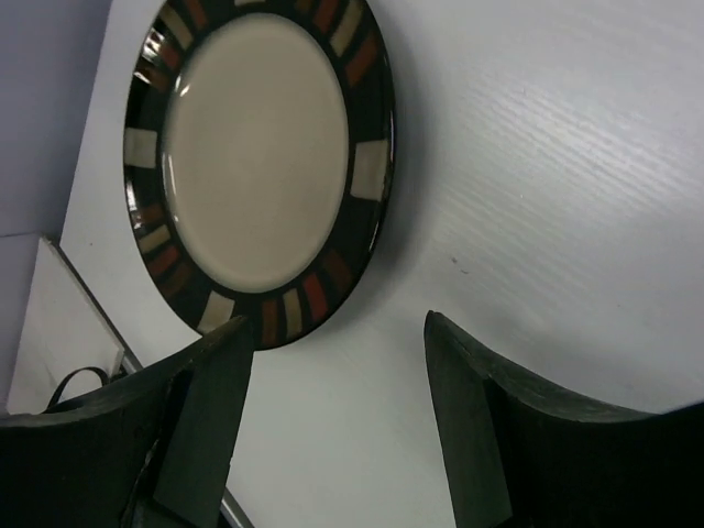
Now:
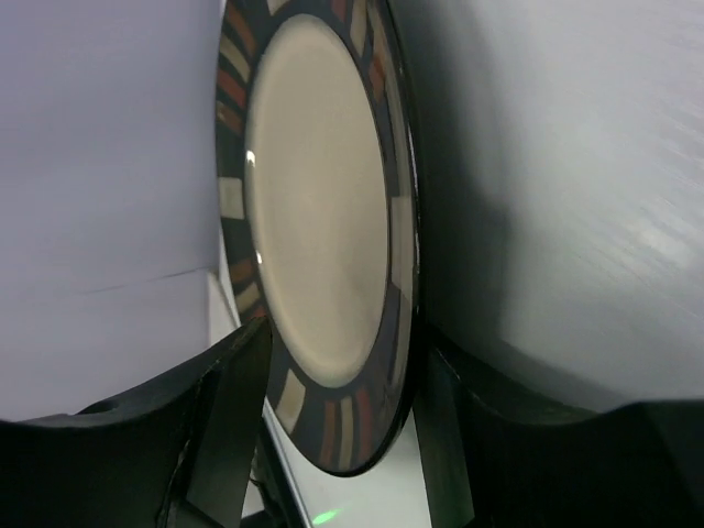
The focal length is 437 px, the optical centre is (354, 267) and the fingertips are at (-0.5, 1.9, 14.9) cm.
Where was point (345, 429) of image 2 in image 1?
[291, 311]
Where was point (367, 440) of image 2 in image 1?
[322, 305]
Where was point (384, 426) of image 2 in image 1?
[343, 287]
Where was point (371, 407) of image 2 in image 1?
[323, 284]
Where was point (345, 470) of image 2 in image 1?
[296, 335]
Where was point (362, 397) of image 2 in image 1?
[310, 283]
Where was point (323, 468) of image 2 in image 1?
[266, 346]
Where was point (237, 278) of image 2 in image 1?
[145, 221]
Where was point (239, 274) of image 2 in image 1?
[148, 217]
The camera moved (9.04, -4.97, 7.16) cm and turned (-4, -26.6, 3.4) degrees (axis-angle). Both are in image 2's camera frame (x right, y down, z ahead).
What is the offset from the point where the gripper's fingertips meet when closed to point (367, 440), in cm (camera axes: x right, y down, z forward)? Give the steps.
In image 1: (322, 305)
Lens distortion: small
Without the rotation = (322, 305) rotated by (4, 26.6, -3.4) degrees = (536, 271)
Parallax in x = 536 - 367 = 169 px
Pixels from centre = 536 - 354 = 182 px
Depth = (focal length × move right - pixels from centre × move ahead) / parallax = (437 × 9.04 - 182 × 7.16) / 169 = (3950.48 - 1303.12) / 169 = 2647.36 / 169 = 15.7 cm
Right of the camera = (x - centre x) × depth / focal length = (367 - 354) × 15.7 / 437 = 0.5 cm
Down from the camera = (y - centre y) × depth / focal length = (440 - 267) × 15.7 / 437 = 6.2 cm
From the fingertips = (right, down, depth) - fingertips = (0.5, 6.2, 15.7) - (-0.5, 1.9, 14.9) = (1.0, 4.3, 0.8) cm
Would closing now pinch that exact spot? no
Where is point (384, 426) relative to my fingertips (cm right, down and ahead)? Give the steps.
In image 1: (343, 287)
Lens distortion: small
Without the rotation = (343, 287) rotated by (4, 26.6, -3.4) degrees = (560, 251)
Parallax in x = 560 - 384 = 176 px
Pixels from centre = 560 - 354 = 206 px
Depth = (focal length × move right - pixels from centre × move ahead) / parallax = (437 × 9.04 - 206 × 7.16) / 176 = (3950.48 - 1474.96) / 176 = 2475.52 / 176 = 14.1 cm
Right of the camera = (x - centre x) × depth / focal length = (384 - 354) × 14.1 / 437 = 1.0 cm
Down from the camera = (y - centre y) × depth / focal length = (426 - 267) × 14.1 / 437 = 5.1 cm
From the fingertips = (right, down, depth) - fingertips = (1.0, 5.1, 14.1) - (-0.5, 1.9, 14.9) = (1.5, 3.2, -0.8) cm
Would closing now pinch that exact spot? maybe
